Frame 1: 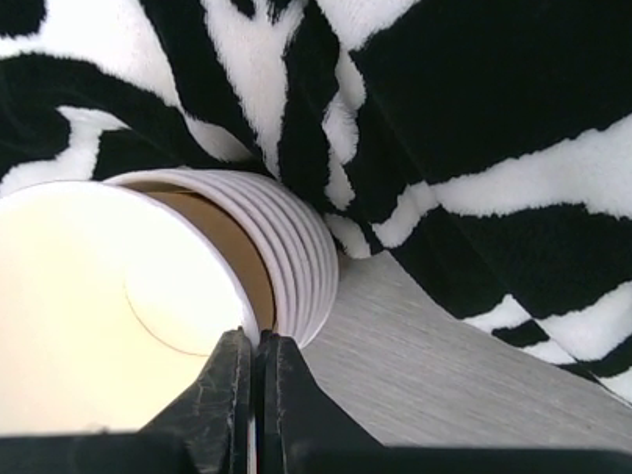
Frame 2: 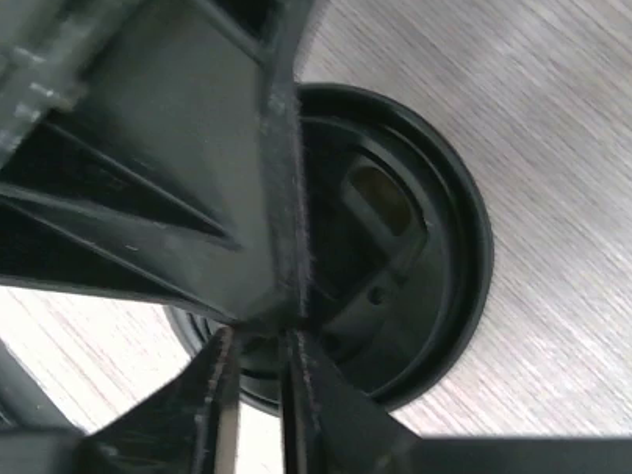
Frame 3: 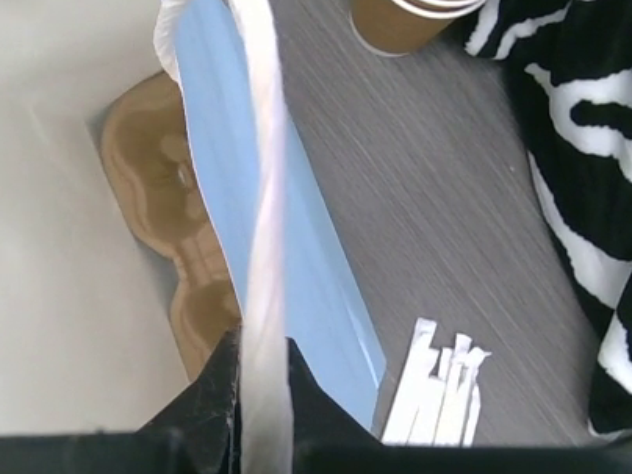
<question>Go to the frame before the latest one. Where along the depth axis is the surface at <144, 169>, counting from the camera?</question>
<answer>approximately 9.8 cm</answer>
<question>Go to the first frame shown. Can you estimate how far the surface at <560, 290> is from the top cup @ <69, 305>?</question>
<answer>approximately 15.3 cm</answer>
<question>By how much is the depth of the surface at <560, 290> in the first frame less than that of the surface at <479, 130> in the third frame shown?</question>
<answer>28.1 cm</answer>
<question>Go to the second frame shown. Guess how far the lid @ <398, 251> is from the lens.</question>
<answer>approximately 14.3 cm</answer>
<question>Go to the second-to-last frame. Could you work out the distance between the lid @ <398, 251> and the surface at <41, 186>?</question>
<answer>approximately 8.2 cm</answer>
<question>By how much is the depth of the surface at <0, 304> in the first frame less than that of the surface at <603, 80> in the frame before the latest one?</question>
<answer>6.1 cm</answer>
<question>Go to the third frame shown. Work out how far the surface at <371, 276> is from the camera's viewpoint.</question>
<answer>approximately 44.5 cm</answer>
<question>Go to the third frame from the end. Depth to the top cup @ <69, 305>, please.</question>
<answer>approximately 18.4 cm</answer>
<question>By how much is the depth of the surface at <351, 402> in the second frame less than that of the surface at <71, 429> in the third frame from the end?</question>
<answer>7.5 cm</answer>
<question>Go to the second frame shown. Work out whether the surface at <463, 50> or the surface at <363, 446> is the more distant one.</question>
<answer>the surface at <463, 50></answer>
